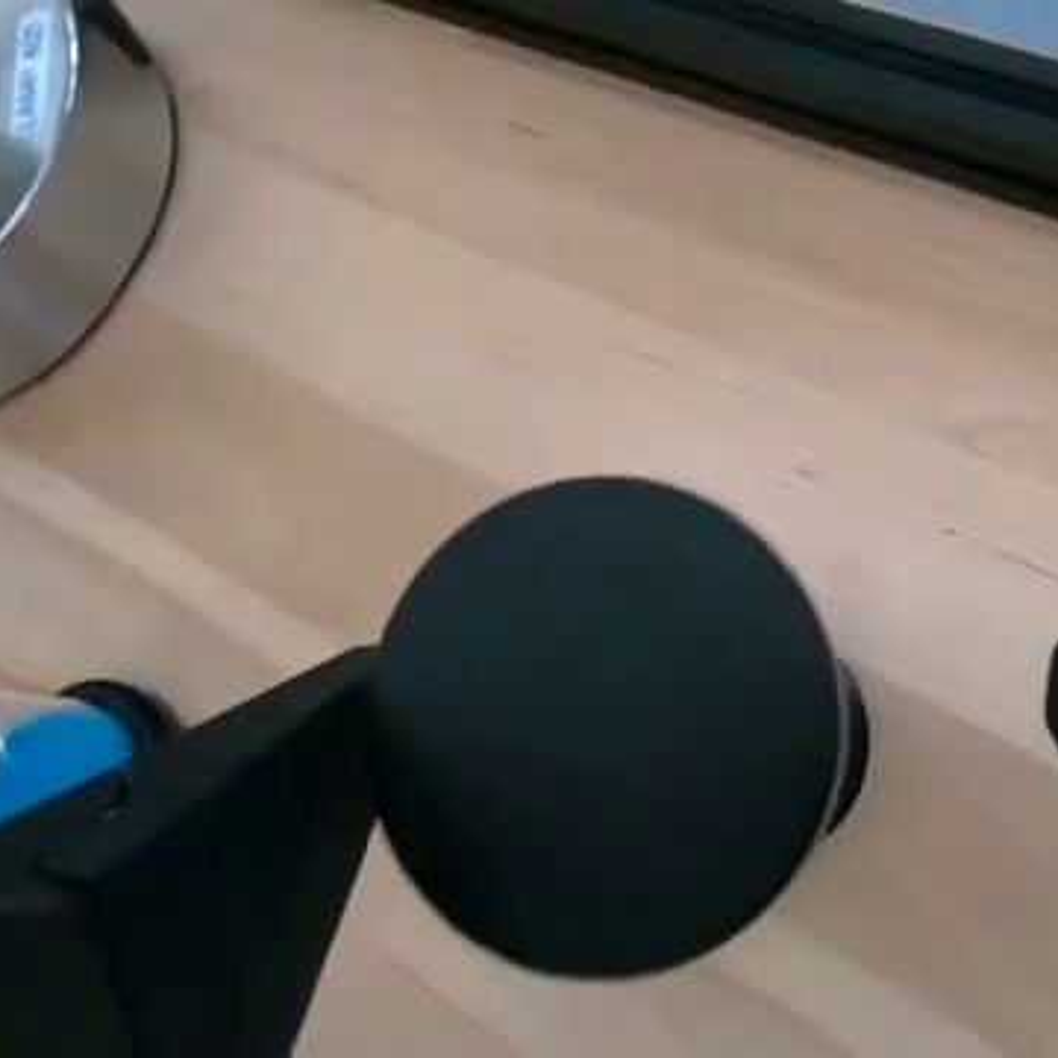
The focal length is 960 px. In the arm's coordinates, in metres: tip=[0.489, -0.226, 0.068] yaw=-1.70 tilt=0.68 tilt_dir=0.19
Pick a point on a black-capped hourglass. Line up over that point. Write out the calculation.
Black-capped hourglass: at (606, 771)
Where the gripper would land: (738, 687)
Error right in the image ≈ -0.010 m
Error up in the image ≈ -0.010 m
Image right, in the arm's axes = (cos(yaw), sin(yaw)) = (cos(-1.70), sin(-1.70)) = (-0.129, -0.992)
Image up, in the arm's axes = (-sin(yaw), cos(yaw)) = (0.992, -0.129)
Move = error right × image right + error up × image up = -0.010 × (-0.129, -0.992) + (-0.010) × (0.992, -0.129) = (-0.009, 0.011) m
New position = tip + move = (0.489, -0.226) + (-0.009, 0.011) = (0.480, -0.215) m
Distance to move = √((-0.009)² + 0.011²) = 0.014 m
Lined up already (within 0.02 m)? 0.014 < 0.02, so yes
